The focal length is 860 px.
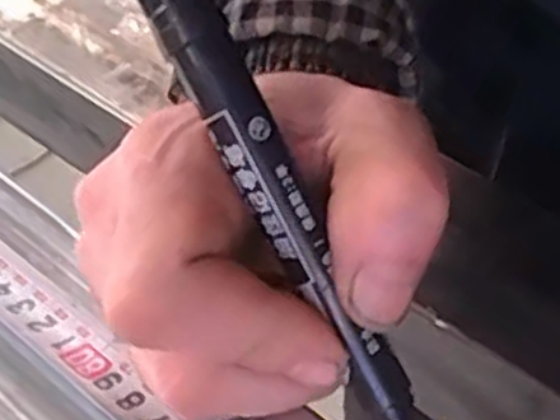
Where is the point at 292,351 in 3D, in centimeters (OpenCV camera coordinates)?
(0.3, 3.0, 18.4)

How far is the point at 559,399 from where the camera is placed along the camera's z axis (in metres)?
0.312

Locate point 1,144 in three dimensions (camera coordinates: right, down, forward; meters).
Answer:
(-0.496, -0.117, 1.619)

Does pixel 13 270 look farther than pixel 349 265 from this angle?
Yes

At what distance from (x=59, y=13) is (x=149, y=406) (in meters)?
0.308

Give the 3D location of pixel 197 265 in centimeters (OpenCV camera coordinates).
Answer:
(-1.6, 1.1, 17.3)

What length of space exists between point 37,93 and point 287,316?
35.1 cm

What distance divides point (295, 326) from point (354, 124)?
5.1 cm

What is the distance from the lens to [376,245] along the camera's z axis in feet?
0.599

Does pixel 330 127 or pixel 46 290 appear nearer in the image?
pixel 330 127

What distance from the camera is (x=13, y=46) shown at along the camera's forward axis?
47.2 cm

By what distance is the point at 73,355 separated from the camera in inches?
10.00

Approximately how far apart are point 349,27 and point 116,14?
26.0 centimetres

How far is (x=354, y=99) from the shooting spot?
0.211 metres

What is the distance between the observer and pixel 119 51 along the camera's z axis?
458 millimetres

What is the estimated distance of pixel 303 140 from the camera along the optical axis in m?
0.209

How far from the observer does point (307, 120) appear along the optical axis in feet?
0.700

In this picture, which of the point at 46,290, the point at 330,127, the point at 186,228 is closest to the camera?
the point at 186,228

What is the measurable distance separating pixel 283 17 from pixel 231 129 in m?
0.073

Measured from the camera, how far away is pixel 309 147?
20.7 cm

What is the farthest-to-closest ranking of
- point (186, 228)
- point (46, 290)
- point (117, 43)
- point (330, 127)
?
point (117, 43) → point (46, 290) → point (330, 127) → point (186, 228)

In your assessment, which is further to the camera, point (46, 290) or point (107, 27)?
point (107, 27)

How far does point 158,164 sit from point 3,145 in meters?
1.505
